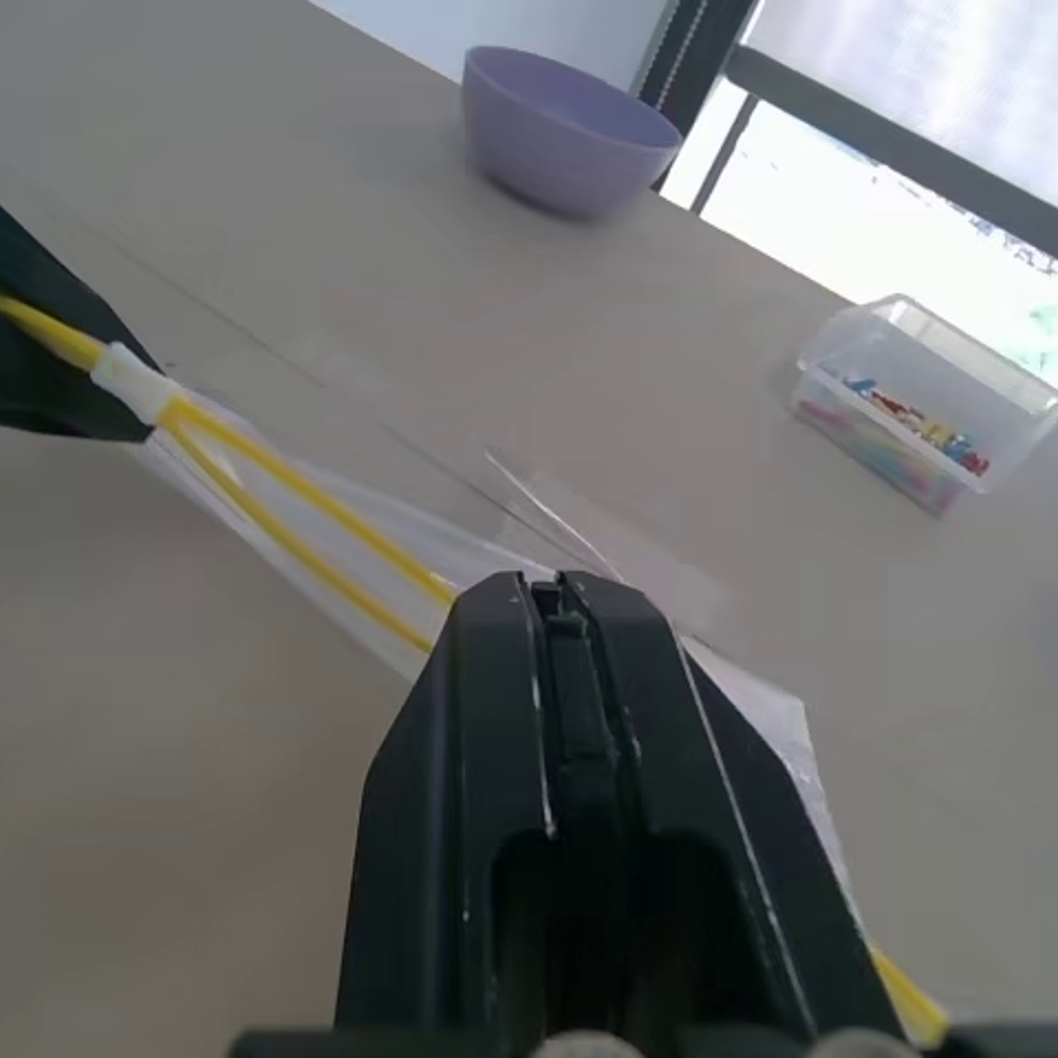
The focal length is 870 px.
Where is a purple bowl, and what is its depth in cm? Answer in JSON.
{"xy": [569, 128], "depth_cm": 44.6}
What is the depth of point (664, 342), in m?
0.42
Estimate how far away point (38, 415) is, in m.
0.14
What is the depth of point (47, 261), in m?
0.14
